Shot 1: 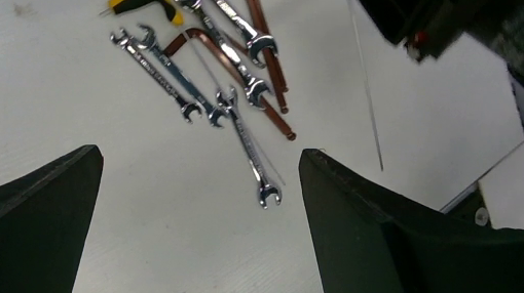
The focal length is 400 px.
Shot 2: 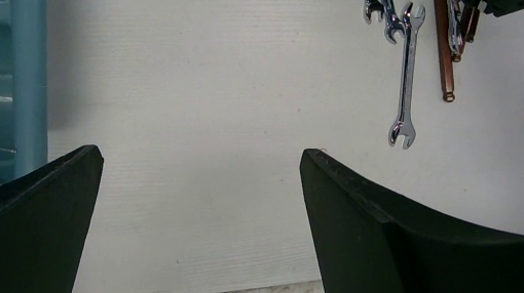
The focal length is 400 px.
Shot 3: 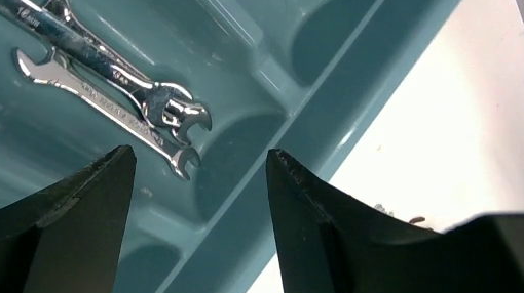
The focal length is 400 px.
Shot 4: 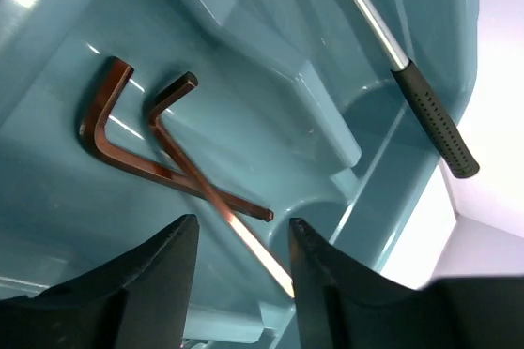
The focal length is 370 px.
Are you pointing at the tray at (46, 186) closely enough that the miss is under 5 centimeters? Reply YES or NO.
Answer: NO.
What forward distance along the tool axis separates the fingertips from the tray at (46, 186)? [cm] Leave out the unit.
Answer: 1.8
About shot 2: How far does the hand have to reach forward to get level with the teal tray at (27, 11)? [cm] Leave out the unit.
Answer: 11.7
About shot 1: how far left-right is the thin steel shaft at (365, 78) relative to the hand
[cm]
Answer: right 19.3
